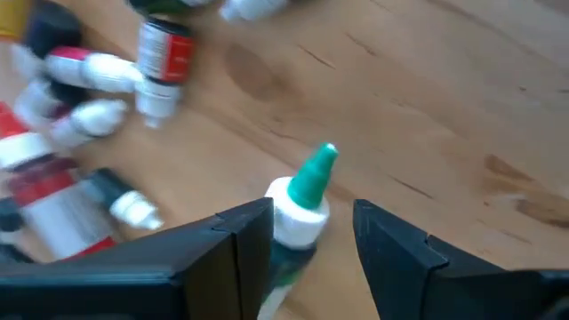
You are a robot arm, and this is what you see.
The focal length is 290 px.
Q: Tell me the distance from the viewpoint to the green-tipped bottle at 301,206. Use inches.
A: About 4.7 inches.
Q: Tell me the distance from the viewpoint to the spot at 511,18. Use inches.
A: About 3.6 inches.
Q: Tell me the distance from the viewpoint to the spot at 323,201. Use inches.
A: About 5.0 inches.
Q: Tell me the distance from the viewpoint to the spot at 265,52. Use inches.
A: About 4.8 inches.
